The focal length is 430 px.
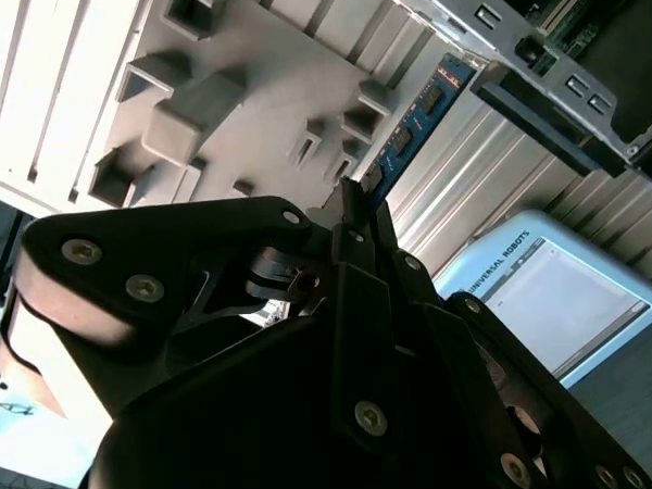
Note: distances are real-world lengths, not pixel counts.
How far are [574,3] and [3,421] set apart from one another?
2.201 metres

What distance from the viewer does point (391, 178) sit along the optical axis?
0.147 metres

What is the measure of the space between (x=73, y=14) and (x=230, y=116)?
5.59 inches

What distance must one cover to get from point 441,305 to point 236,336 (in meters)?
0.056

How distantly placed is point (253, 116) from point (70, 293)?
321mm

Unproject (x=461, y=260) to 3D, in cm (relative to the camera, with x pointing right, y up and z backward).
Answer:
(12.7, -1.5, -40.4)

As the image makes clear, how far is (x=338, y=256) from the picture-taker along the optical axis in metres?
0.111

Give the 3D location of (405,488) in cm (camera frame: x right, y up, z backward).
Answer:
(1.2, -3.7, -6.6)

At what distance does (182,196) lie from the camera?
1.315ft

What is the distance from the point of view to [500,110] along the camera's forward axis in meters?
0.235

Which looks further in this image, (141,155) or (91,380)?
(141,155)

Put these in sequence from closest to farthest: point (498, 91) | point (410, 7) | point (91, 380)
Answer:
point (91, 380) → point (498, 91) → point (410, 7)

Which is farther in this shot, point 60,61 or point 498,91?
point 60,61

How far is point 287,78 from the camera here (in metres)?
0.352

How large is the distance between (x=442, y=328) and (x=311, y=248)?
0.041 m

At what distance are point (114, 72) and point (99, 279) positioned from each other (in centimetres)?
35.0

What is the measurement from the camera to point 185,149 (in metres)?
0.241

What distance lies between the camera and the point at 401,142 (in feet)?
0.486

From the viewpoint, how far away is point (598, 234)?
42.4cm

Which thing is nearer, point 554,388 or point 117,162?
point 554,388

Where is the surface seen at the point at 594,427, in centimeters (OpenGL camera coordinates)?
(6.0, -4.1, -9.5)

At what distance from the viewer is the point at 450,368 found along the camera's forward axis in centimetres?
8.5

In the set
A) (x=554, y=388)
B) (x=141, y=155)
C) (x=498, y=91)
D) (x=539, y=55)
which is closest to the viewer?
(x=554, y=388)
